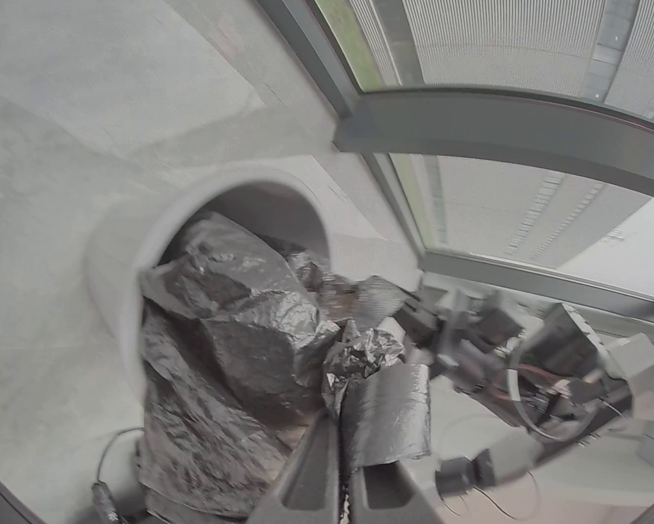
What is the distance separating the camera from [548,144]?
383 mm

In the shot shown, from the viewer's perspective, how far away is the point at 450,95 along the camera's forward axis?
1.608ft

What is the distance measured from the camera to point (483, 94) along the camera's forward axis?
0.457 metres

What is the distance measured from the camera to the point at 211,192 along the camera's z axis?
138 mm

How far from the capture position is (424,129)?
1.671 feet
